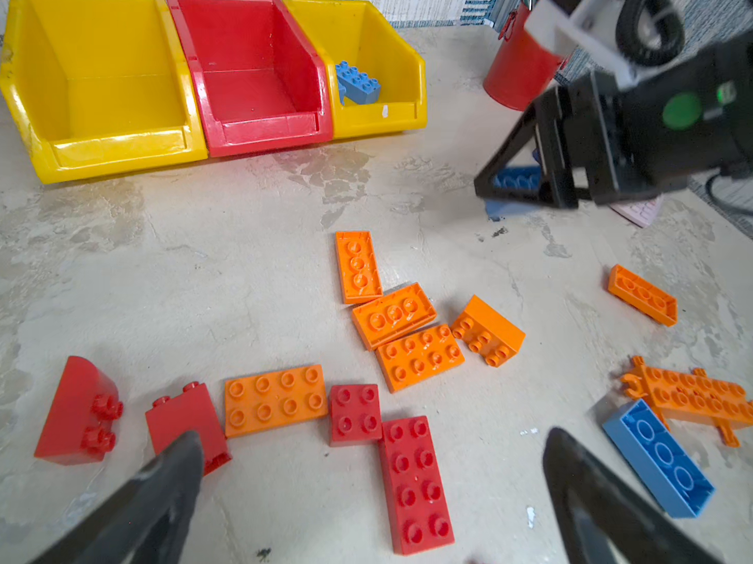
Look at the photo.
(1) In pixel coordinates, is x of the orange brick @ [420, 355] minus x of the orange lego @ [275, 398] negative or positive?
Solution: positive
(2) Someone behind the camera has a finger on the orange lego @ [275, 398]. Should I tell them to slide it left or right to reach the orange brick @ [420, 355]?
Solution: right
